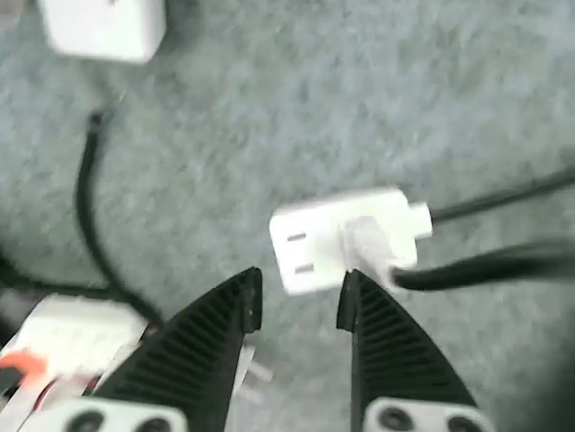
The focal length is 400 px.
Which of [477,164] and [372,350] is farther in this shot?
[477,164]

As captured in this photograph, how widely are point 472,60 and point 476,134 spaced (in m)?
0.024

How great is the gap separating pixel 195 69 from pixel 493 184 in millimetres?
112

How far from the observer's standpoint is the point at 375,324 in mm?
103

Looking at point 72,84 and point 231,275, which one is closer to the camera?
point 72,84

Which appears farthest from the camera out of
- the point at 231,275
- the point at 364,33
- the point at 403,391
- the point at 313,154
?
the point at 231,275

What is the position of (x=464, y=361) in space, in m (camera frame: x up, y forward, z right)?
(-0.068, 0.191, 0.079)

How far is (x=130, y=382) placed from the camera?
8.2 centimetres

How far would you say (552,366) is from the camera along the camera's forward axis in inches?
7.34

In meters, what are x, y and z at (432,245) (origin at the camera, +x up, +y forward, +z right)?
(-0.011, 0.161, 0.054)

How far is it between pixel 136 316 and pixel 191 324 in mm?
108

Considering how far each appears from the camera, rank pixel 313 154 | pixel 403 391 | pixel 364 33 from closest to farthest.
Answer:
pixel 403 391, pixel 364 33, pixel 313 154

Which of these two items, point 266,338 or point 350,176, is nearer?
point 350,176

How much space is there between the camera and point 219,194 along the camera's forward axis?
6.36 inches

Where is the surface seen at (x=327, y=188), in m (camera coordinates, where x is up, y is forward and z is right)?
(0.011, 0.154, 0.012)

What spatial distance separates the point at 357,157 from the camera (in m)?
0.147

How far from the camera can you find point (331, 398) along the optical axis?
0.216 meters

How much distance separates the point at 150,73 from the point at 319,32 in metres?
0.060

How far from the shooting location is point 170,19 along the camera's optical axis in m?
0.131

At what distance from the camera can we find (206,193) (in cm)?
16.2

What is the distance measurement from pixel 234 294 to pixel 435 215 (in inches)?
3.30

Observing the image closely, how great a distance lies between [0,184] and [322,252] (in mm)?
139

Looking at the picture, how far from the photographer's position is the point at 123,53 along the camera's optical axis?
11.9cm
